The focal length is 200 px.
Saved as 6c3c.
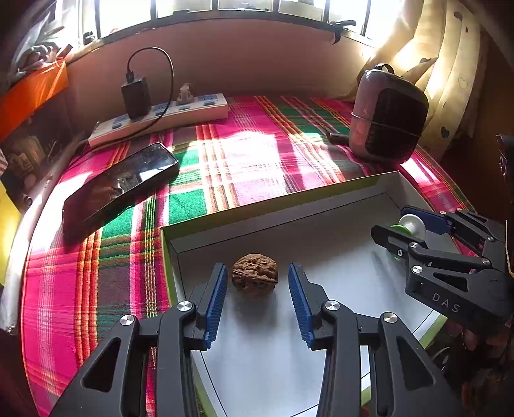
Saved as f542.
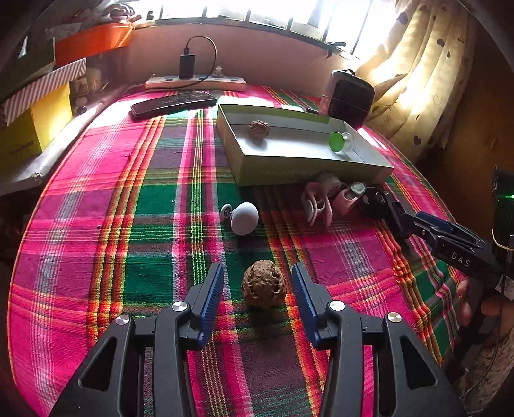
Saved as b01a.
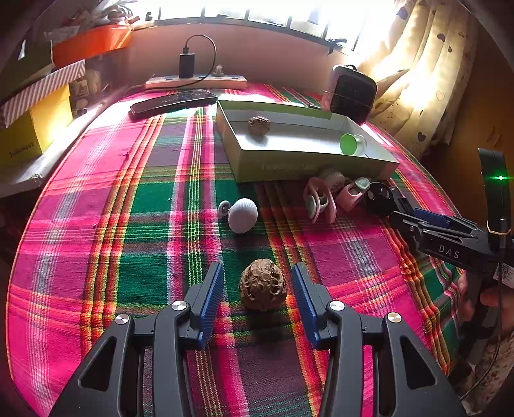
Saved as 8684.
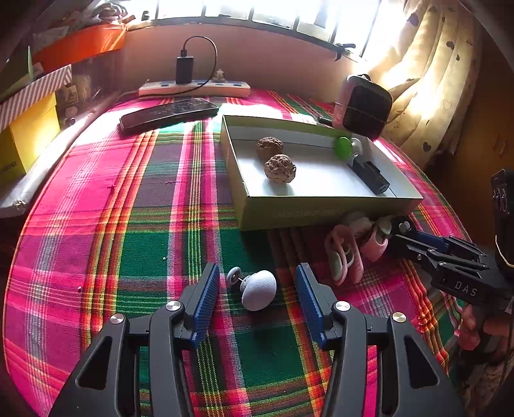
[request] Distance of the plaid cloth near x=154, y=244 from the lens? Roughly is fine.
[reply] 13cm
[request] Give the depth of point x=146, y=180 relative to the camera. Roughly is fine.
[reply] 17cm
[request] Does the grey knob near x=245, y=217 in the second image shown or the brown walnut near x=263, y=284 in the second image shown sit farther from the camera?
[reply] the grey knob
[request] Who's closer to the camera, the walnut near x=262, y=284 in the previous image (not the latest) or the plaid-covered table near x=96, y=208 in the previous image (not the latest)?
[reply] the walnut
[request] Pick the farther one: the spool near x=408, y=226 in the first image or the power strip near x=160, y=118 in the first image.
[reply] the power strip
